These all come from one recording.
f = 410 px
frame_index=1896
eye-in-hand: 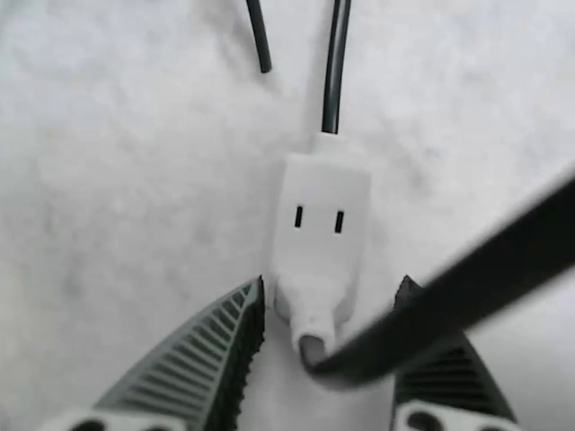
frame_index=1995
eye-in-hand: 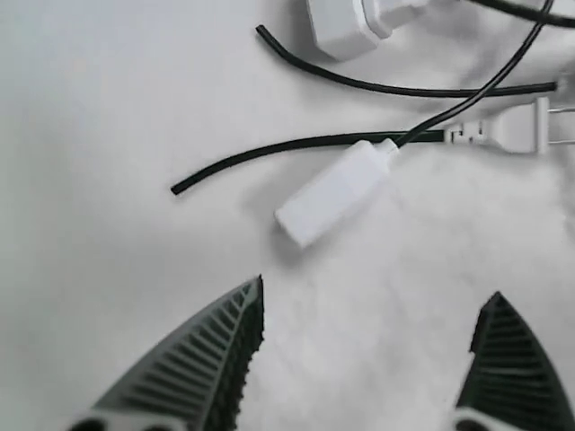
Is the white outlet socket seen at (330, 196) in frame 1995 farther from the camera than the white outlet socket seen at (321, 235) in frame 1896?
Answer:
Yep.
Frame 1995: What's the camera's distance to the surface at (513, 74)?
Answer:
142 millimetres.
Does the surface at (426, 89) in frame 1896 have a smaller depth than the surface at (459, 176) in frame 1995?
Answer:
Yep.
